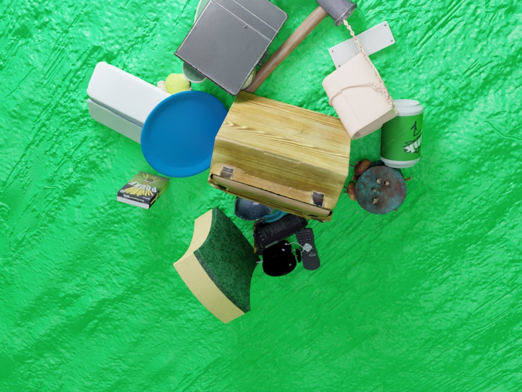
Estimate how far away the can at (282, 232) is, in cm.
125.8
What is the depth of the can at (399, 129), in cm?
111.7
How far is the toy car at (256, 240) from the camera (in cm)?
130.4
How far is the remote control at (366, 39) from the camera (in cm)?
109.5
